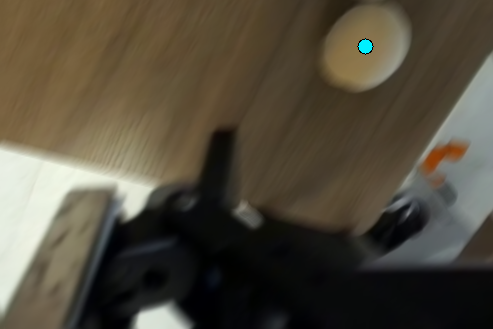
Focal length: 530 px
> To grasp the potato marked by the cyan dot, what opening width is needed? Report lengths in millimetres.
Around 57 mm
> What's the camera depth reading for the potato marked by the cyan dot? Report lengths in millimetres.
Around 303 mm
